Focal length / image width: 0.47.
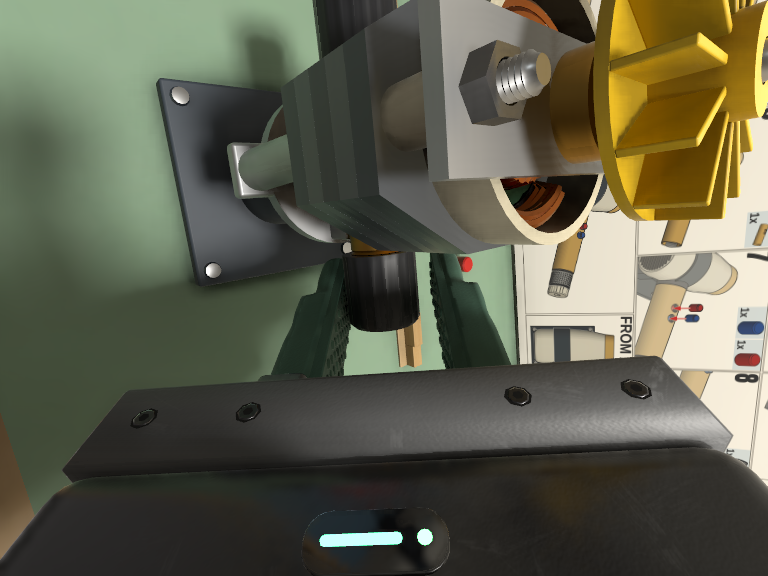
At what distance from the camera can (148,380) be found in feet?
0.569

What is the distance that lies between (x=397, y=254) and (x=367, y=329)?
0.029 metres

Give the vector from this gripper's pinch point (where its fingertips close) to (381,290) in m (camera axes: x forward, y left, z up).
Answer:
(-0.034, 0.004, -0.007)

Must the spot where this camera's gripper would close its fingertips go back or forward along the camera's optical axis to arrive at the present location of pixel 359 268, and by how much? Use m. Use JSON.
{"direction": "back", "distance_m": 0.034}

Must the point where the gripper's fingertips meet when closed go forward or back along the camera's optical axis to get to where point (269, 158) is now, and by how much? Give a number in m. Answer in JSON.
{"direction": "back", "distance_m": 0.056}

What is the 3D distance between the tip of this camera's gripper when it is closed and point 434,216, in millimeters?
84

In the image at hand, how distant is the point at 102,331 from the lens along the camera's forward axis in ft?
0.527

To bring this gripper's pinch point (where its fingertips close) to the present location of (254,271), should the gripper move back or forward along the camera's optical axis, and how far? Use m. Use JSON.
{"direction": "forward", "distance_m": 0.028}

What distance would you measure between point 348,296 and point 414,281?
0.025 meters

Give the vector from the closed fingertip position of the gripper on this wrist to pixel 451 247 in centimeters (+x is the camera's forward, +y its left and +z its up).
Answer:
(-7.5, -1.3, 0.4)

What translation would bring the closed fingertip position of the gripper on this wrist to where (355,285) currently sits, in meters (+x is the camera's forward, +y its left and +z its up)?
(-0.031, 0.013, -0.005)

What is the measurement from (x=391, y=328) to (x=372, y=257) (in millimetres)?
26

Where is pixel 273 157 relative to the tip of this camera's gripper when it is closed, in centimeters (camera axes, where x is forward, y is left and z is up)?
(-5.8, 3.4, 3.0)

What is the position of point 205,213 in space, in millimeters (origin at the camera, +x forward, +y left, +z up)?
(174, 82, 34)

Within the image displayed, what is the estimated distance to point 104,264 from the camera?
0.159 m

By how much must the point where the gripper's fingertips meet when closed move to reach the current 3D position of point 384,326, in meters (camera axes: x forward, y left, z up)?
(-0.031, 0.003, -0.019)

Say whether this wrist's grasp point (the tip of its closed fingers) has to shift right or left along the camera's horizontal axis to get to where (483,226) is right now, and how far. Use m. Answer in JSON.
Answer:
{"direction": "right", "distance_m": 0.019}

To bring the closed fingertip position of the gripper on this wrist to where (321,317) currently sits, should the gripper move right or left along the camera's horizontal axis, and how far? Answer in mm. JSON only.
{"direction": "left", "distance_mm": 23}

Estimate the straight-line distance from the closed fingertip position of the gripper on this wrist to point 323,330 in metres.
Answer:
0.056

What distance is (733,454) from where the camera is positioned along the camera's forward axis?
12.86 inches
